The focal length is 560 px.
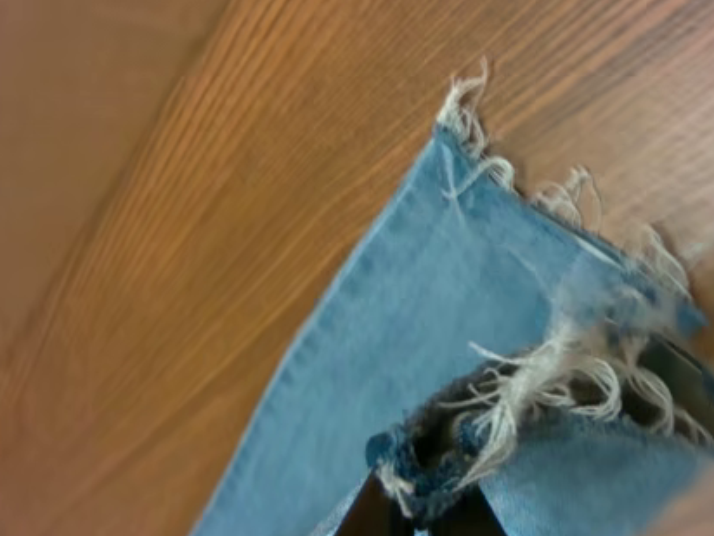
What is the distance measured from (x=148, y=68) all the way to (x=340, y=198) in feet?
0.484

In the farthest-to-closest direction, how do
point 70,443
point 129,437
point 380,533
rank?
1. point 70,443
2. point 129,437
3. point 380,533

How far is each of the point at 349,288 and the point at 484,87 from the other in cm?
11.5

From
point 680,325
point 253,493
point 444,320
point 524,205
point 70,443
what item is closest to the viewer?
point 680,325

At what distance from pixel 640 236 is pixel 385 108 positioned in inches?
4.96

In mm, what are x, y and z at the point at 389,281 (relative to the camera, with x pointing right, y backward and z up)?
(16, -265, -7)

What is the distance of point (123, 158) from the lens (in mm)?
400

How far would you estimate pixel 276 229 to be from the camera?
31.4 centimetres

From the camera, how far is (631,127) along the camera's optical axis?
0.189 metres

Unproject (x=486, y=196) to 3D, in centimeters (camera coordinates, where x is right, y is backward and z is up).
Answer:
(5.3, -22.5, 2.9)

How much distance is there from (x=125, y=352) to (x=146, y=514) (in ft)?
0.414

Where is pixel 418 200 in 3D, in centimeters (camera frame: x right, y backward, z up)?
(2.8, -24.8, 3.0)

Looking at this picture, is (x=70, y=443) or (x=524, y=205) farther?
(x=70, y=443)

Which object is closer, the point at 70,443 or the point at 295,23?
the point at 295,23

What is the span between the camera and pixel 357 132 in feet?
0.884

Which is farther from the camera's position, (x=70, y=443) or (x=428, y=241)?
(x=70, y=443)

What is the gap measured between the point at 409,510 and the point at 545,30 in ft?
0.625

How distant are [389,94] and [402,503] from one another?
0.213m

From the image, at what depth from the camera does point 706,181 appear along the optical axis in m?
0.175

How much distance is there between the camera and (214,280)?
356mm

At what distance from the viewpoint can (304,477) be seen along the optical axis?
0.320 meters

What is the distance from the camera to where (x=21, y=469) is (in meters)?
0.600

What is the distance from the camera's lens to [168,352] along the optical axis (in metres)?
0.399
